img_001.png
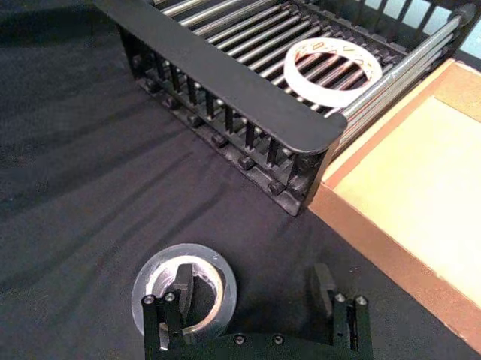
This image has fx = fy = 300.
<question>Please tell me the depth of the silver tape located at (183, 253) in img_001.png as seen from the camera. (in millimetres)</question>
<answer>From where the picture was taken, the silver tape located at (183, 253) in img_001.png is about 179 mm away.</answer>
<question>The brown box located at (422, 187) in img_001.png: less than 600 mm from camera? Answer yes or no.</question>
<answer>Yes</answer>
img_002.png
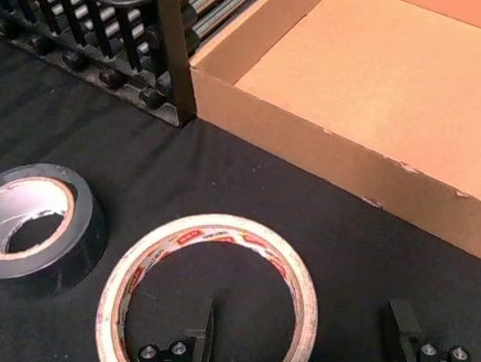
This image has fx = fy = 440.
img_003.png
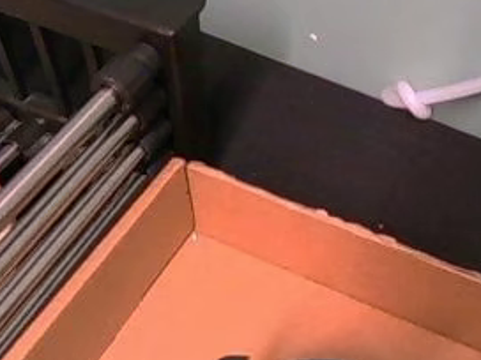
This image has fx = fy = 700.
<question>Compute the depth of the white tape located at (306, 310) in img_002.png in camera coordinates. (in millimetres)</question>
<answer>The camera sees the white tape located at (306, 310) in img_002.png at a depth of 184 mm.</answer>
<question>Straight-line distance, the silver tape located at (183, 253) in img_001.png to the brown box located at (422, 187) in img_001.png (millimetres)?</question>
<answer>The distance from the silver tape located at (183, 253) in img_001.png to the brown box located at (422, 187) in img_001.png is 195 mm.</answer>
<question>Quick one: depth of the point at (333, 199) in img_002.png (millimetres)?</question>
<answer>The depth of the point at (333, 199) in img_002.png is 226 mm.</answer>
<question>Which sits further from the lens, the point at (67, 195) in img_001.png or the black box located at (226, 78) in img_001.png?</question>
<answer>Of the black box located at (226, 78) in img_001.png and the point at (67, 195) in img_001.png, the more distant from the viewpoint is the point at (67, 195) in img_001.png.</answer>
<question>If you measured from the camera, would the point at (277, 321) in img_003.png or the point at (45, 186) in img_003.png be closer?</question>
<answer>Comparing how far the point at (277, 321) in img_003.png and the point at (45, 186) in img_003.png are from the camera, the nearer is the point at (45, 186) in img_003.png.</answer>
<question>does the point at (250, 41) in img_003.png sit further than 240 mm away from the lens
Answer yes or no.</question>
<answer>Yes</answer>
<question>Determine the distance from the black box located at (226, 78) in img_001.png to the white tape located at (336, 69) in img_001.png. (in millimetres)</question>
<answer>Measured point to point, the black box located at (226, 78) in img_001.png and the white tape located at (336, 69) in img_001.png are 174 mm apart.</answer>
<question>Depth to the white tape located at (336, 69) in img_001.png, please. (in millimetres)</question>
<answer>By my estimate, the white tape located at (336, 69) in img_001.png is 301 mm from the camera.</answer>
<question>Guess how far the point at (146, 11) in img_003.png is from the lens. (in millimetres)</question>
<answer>The point at (146, 11) in img_003.png lies at roughly 235 mm from the camera.</answer>
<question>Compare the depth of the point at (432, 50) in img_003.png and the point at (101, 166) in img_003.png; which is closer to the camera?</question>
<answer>Out of the point at (432, 50) in img_003.png and the point at (101, 166) in img_003.png, closest to the camera is the point at (101, 166) in img_003.png.</answer>
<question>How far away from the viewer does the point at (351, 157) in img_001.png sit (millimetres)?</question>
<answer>By my estimate, the point at (351, 157) in img_001.png is 214 mm from the camera.</answer>
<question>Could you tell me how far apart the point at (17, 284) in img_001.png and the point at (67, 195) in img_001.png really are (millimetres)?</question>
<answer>In the real scene, the point at (17, 284) in img_001.png and the point at (67, 195) in img_001.png are separated by 69 mm, point to point.</answer>
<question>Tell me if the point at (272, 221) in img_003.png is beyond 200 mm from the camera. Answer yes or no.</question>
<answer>Yes</answer>
